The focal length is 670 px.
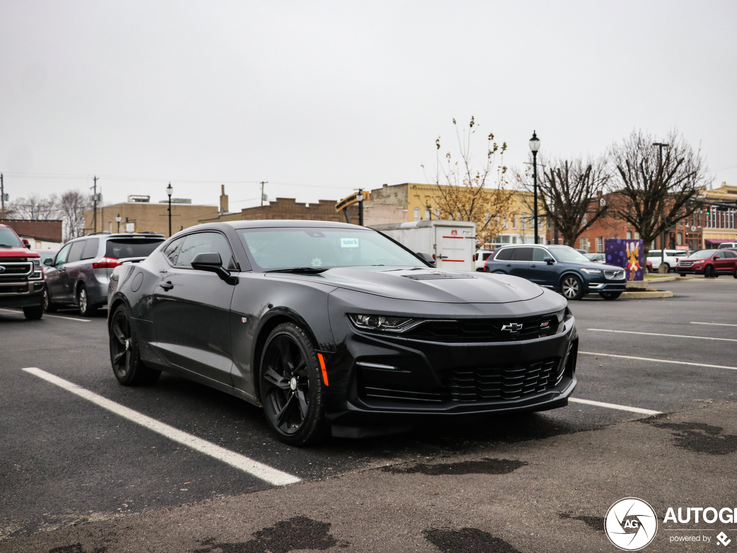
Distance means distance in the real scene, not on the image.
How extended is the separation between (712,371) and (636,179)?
35.0 m

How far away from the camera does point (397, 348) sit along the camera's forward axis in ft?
12.9

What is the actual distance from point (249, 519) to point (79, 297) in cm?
1303

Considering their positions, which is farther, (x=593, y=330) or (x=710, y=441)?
(x=593, y=330)

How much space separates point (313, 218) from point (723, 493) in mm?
68105

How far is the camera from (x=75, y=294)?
14.9m

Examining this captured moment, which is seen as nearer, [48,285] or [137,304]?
[137,304]

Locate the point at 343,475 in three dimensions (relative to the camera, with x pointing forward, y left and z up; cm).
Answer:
(375, 14, -111)

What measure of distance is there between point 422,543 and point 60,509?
1.81 m

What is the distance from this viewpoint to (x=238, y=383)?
480cm

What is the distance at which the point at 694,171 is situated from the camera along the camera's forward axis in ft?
126

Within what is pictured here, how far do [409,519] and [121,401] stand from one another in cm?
356

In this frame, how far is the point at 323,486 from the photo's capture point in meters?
3.57

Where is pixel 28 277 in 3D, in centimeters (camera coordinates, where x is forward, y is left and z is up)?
(1393, 696, -2)

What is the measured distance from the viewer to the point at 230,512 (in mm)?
3239

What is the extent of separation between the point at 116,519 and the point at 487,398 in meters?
2.14

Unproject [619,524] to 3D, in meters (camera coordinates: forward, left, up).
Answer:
(3.03, -1.14, -1.13)

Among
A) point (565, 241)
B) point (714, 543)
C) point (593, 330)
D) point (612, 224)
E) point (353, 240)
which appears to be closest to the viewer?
point (714, 543)

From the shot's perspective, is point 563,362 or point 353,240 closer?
point 563,362

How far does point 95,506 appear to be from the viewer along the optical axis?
3379mm

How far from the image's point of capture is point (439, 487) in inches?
138

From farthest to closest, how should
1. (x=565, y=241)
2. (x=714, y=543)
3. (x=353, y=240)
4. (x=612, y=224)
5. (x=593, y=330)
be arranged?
(x=612, y=224) → (x=565, y=241) → (x=593, y=330) → (x=353, y=240) → (x=714, y=543)

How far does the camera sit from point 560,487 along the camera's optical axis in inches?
137
